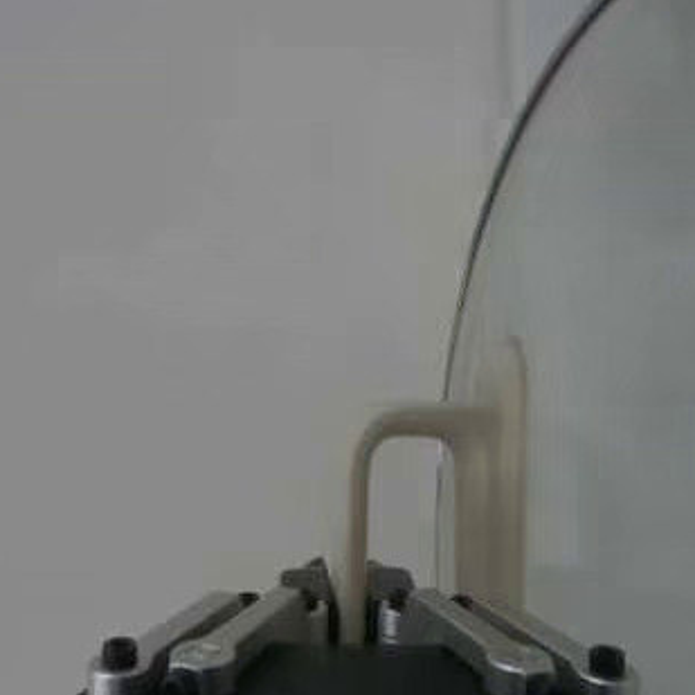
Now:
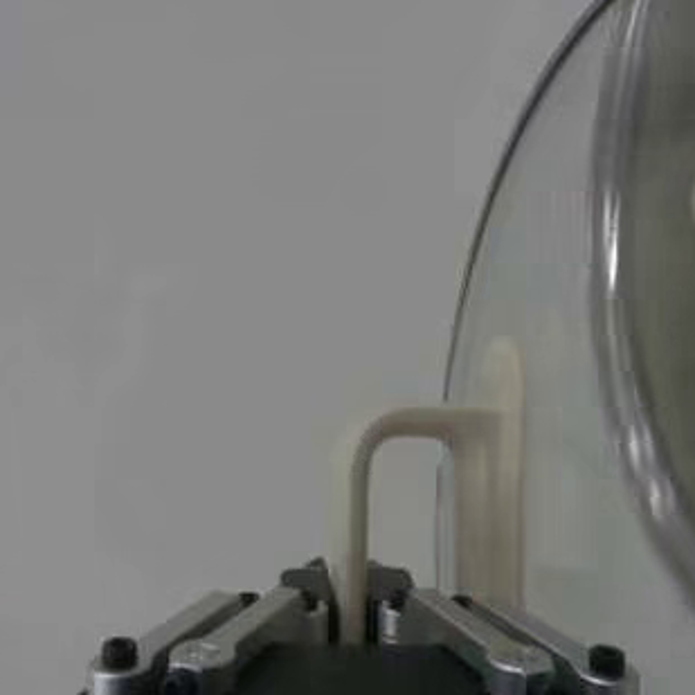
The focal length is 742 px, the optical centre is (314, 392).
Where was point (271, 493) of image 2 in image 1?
[37, 121]
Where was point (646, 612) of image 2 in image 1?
[374, 196]
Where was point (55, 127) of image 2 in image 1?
out of view
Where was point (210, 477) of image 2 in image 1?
out of view
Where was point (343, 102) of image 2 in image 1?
out of view
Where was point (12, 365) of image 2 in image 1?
out of view
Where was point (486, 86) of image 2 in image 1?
out of view
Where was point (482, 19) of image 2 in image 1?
out of view
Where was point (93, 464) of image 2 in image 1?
out of view
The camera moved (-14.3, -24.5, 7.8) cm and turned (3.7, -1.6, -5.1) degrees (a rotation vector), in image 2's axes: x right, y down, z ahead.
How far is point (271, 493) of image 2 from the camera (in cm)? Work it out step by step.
In image 1: (37, 121)
Lens distortion: small
Without the rotation = (37, 121) rotated by (-3.7, 1.6, 5.1) degrees = (88, 155)
Disparity in y = 155 - 493 = -338 px
Pixels from centre = 155 - 392 = -237 px
Depth = (focal length × move down - pixels from centre × move ahead) / disparity = (742 × (-24.5) - (-237) × 7.8) / (-338) = (-18179 - (-1848.6)) / (-338) = -16330.4 / (-338) = 48.3 cm
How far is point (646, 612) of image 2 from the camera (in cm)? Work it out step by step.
In image 1: (374, 196)
Lens distortion: small
Without the rotation = (374, 196) rotated by (-3.7, 1.6, 5.1) degrees = (409, 253)
Disparity in y = 253 - 612 = -359 px
Pixels from centre = 253 - 392 = -139 px
Depth = (focal length × move down - pixels from centre × move ahead) / disparity = (742 × (-24.5) - (-139) × 7.8) / (-359) = (-18179 - (-1084.2)) / (-359) = -17094.8 / (-359) = 47.6 cm
